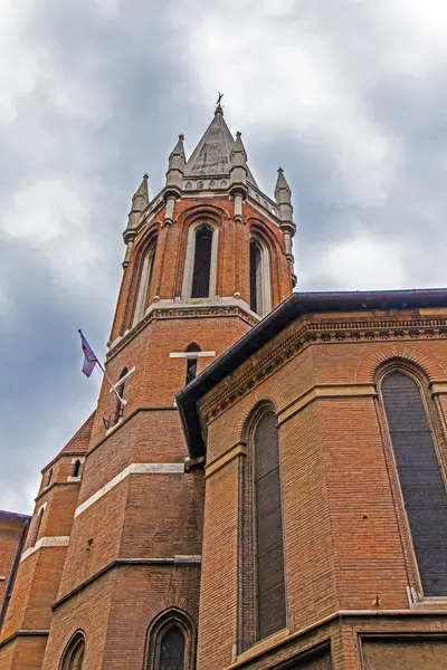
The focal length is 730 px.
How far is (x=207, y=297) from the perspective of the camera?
79.2 feet

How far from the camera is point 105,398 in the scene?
2197cm

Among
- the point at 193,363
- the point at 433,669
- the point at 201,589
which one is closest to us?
the point at 433,669

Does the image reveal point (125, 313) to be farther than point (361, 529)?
Yes

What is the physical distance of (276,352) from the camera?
45.0 ft

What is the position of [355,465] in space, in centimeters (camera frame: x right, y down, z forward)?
(202, 199, 1107)

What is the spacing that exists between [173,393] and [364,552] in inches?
408

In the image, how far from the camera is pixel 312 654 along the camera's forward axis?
31.1 ft

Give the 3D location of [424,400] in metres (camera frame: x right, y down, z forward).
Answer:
(3.36, 1.10, 12.17)

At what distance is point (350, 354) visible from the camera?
1288 centimetres

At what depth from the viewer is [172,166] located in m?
29.0

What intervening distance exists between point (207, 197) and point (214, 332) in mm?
7728

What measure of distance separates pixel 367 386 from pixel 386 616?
4.10 meters

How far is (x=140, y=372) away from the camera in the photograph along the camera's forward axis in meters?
20.8

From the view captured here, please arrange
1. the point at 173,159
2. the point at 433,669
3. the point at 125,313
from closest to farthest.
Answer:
1. the point at 433,669
2. the point at 125,313
3. the point at 173,159

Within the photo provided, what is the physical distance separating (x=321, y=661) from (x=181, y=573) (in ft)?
22.0

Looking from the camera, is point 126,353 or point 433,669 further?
point 126,353

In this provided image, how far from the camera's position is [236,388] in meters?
14.4

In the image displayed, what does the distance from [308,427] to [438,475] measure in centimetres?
216

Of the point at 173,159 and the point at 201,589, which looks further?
the point at 173,159

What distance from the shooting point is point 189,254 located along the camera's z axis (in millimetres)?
25469

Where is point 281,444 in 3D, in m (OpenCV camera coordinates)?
(0.99, 1.88, 12.43)

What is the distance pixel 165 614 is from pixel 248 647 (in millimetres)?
4580
